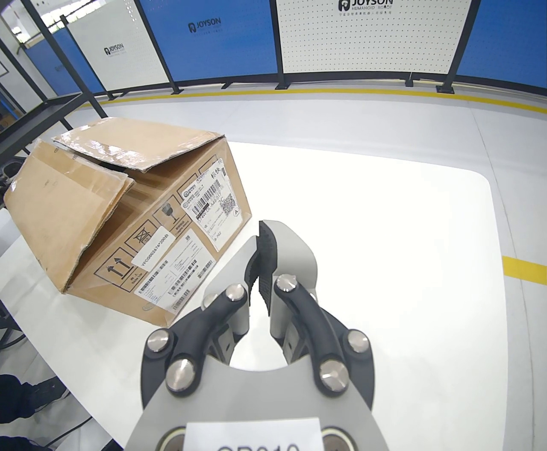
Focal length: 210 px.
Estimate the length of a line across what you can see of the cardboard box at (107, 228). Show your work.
Physical size ≈ 23.0 cm
Endpoints: (61, 291), (182, 128)
Apparent size = √((182 - 61)² + (291 - 128)²) = 203 px
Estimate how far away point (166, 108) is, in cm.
238.5
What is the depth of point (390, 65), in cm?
171.6
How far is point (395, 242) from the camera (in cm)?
30.6
